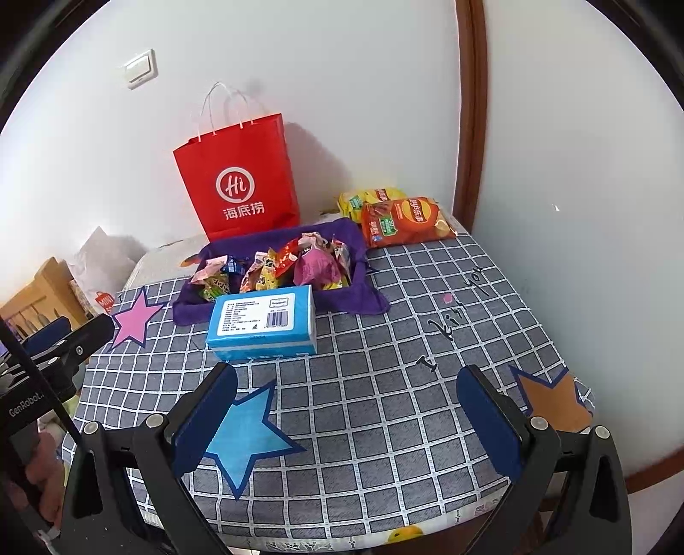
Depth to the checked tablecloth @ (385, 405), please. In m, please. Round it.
0.30m
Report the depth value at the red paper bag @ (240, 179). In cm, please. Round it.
47cm
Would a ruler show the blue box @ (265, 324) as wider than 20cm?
No
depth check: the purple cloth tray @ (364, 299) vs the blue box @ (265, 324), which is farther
The purple cloth tray
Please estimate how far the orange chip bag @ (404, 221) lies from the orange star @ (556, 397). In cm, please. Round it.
42cm
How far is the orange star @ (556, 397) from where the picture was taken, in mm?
261mm
